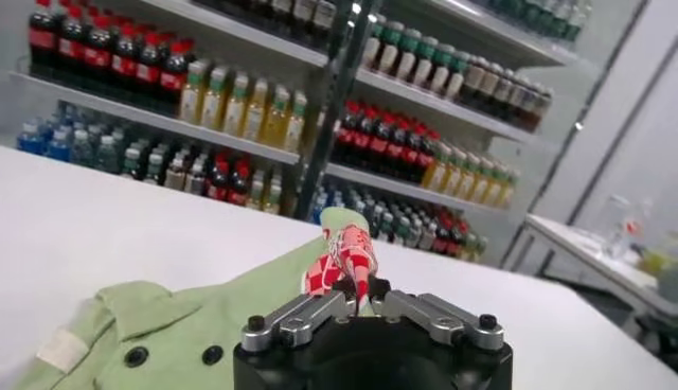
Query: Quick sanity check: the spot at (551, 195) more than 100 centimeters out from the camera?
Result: Yes
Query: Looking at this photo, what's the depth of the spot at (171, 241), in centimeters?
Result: 43.7 centimeters
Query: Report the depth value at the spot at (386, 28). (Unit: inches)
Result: 48.9 inches
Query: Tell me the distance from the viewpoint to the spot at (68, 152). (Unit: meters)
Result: 1.154 meters
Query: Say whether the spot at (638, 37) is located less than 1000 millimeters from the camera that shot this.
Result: No
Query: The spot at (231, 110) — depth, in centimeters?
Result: 122.7 centimeters
